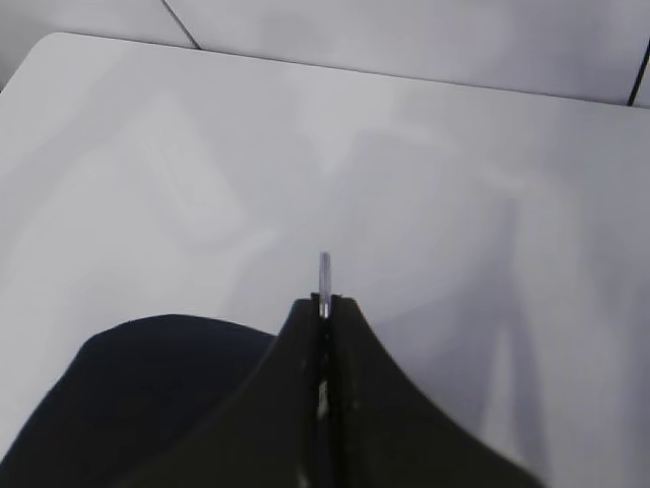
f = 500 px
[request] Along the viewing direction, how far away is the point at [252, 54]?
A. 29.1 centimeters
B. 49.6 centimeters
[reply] B. 49.6 centimeters
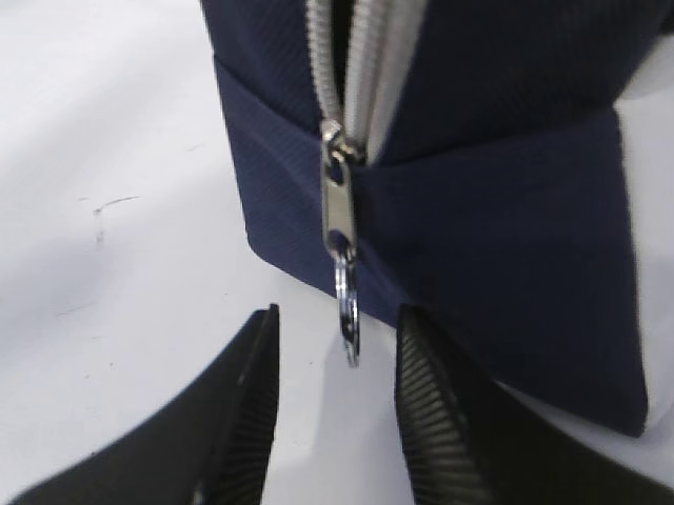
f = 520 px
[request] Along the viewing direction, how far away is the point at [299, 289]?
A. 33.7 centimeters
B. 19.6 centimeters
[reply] B. 19.6 centimeters
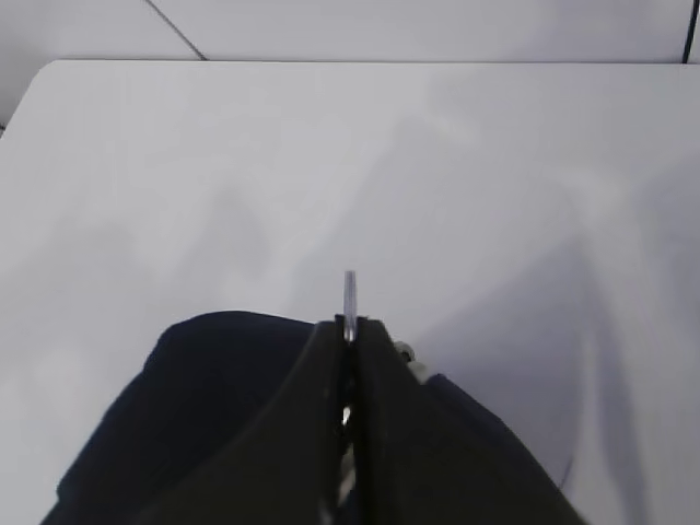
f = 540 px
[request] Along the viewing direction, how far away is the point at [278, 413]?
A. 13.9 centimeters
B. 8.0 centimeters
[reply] B. 8.0 centimeters
